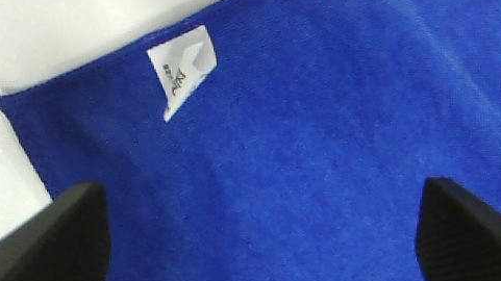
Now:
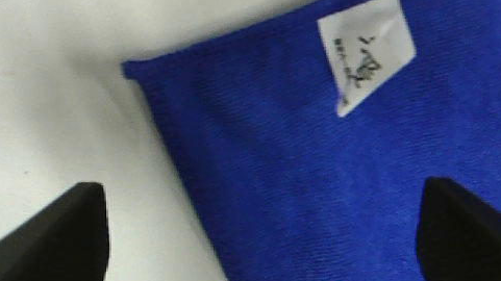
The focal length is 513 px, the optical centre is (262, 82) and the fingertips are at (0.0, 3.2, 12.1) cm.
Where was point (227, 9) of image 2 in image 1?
[75, 50]
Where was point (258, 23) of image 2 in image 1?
[99, 58]
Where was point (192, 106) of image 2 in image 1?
[53, 130]
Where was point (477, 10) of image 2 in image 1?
[268, 34]
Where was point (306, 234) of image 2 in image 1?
[161, 229]
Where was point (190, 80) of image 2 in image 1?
[48, 108]
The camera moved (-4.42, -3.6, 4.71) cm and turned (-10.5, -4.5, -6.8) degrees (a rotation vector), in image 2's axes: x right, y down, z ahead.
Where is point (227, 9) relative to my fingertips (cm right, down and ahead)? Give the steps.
Match in image 1: (75, 50)
Lens distortion: small
Corrected for the turn = (75, 50) rotated by (10.5, 4.5, 6.8) degrees = (125, -64)
Disparity in x = 125 - 227 = -102 px
Pixels from centre = 125 - 262 = -137 px
Depth = (focal length · move right - pixels from centre · move ahead) / disparity = (513 · (-4.42) - (-137) · 4.71) / (-102) = (-2267.46 - (-645.27)) / (-102) = -1622.19 / (-102) = 15.9 cm
Right of the camera = (x - centre x) · depth / focal length = (227 - 262) · 15.9 / 513 = -1.1 cm
Down from the camera = (y - centre y) · depth / focal length = (9 - 82) · 15.9 / 513 = -2.3 cm
From the fingertips = (right, down, depth) - fingertips = (-1.1, -2.3, 15.9) - (0.0, 3.2, 12.1) = (-1.1, -5.5, 3.8) cm
Is that point where the fingertips would close? no
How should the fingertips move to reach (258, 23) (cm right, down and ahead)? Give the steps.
Match in image 1: (99, 58)
Lens distortion: small
Corrected for the turn = (99, 58) rotated by (10.5, 4.5, 6.8) degrees = (148, -54)
Disparity in x = 148 - 258 = -110 px
Pixels from centre = 148 - 262 = -114 px
Depth = (focal length · move right - pixels from centre · move ahead) / disparity = (513 · (-4.42) - (-114) · 4.71) / (-110) = (-2267.46 - (-536.94)) / (-110) = -1730.52 / (-110) = 15.7 cm
Right of the camera = (x - centre x) · depth / focal length = (258 - 262) · 15.7 / 513 = -0.1 cm
Down from the camera = (y - centre y) · depth / focal length = (23 - 82) · 15.7 / 513 = -1.8 cm
From the fingertips = (right, down, depth) - fingertips = (-0.1, -1.8, 15.7) - (0.0, 3.2, 12.1) = (-0.1, -5.0, 3.6) cm
Is that point where the fingertips would close? no
